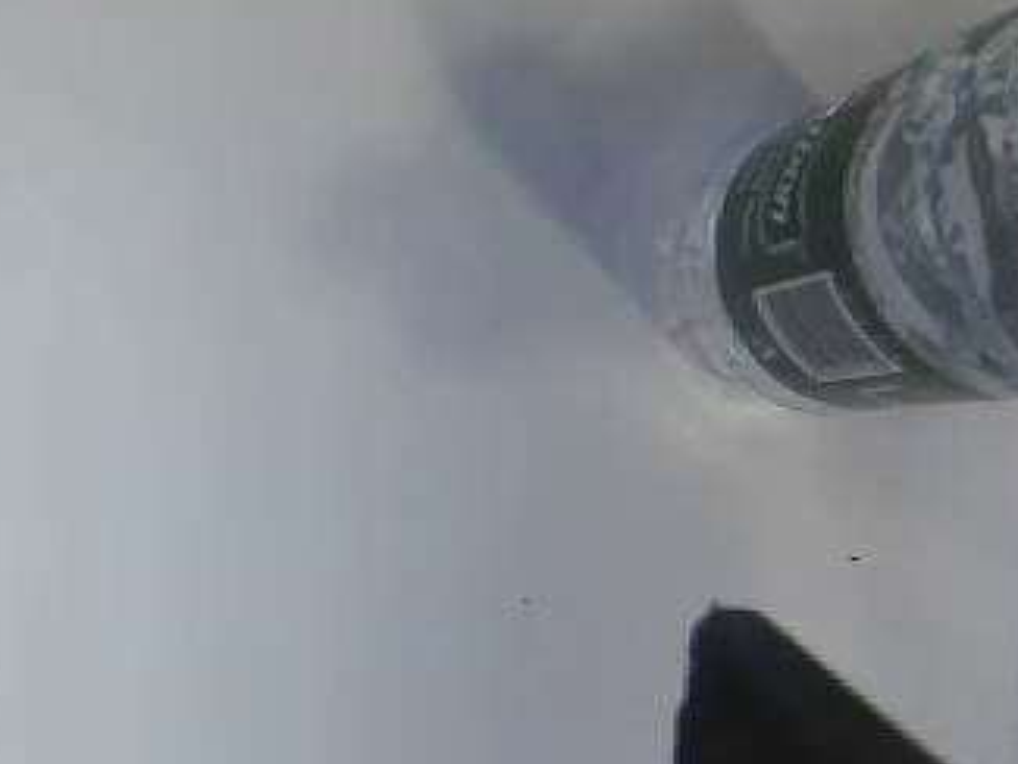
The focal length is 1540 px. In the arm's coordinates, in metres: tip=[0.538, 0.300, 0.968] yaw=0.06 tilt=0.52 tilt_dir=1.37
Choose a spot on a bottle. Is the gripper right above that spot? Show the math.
Bottle: pixel (991, 230)
Going straight down, the gripper lands at: (177, 601)
Offset right in the picture ≈ 0.107 m
Offset up in the picture ≈ 0.058 m
Picture right, in the arm's axes = (cos(yaw), sin(yaw)) = (cos(0.06), sin(0.06)) = (0.998, 0.060)
Picture up, in the arm's axes = (-sin(yaw), cos(yaw)) = (-0.060, 0.998)
Move = offset right × picture right + offset up × picture up = 0.107 × (0.998, 0.060) + 0.058 × (-0.060, 0.998) = (0.103, 0.064) m
Target = tip + move = (0.538, 0.300) + (0.103, 0.064) = (0.641, 0.364) m
Distance to move = √(0.103² + 0.064²) = 0.121 m
Lined up (within 0.02 m)? 0.121 ≥ 0.02, so no
